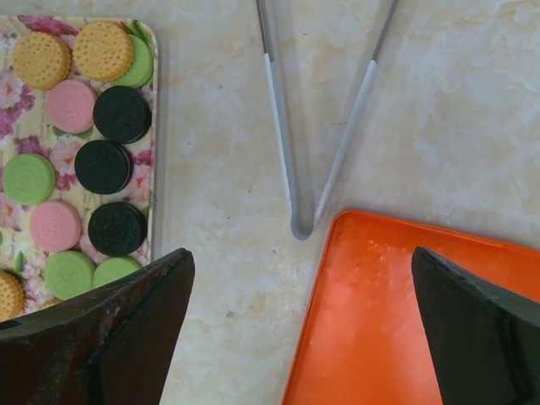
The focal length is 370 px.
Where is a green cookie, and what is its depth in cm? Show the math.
Pixel: (29, 173)
Endpoints: (2, 179), (56, 179)
Span in the image = 56 - 2 = 54 px
Physical span ~ 4.8 cm
Distance from the camera = focal length * physical span / span in the image = 370 * 4.8 / 54 = 32.9 cm
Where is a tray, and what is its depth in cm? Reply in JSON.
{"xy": [2, 126], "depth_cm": 32.0}
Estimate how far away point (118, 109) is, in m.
0.299
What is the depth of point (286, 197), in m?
0.301
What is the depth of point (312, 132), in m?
0.301
